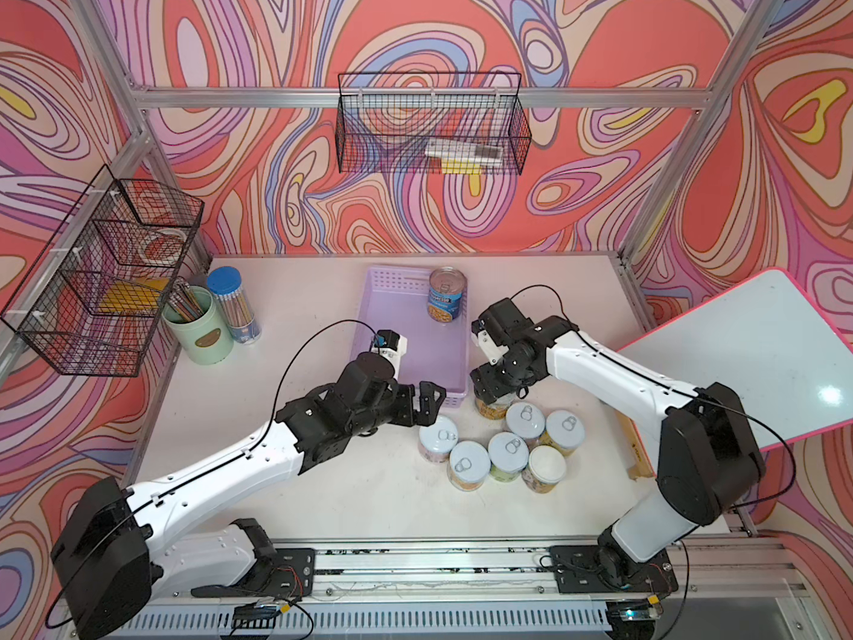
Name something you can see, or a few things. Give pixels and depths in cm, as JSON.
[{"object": "yellow item in wire basket", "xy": [121, 296], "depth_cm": 72.8}, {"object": "beige lid can", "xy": [546, 465], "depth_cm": 80.3}, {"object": "blue lid pencil jar", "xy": [225, 283], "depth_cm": 91.1}, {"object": "green pencil cup", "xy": [190, 313], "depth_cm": 93.4}, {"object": "aluminium base rail", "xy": [439, 590], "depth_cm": 74.4}]
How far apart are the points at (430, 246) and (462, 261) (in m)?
0.10
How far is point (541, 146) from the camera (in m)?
1.03
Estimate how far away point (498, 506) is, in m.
0.83
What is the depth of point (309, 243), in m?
1.23
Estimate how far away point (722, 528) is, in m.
0.80
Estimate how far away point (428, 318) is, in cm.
109.5
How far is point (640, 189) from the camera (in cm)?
111.0
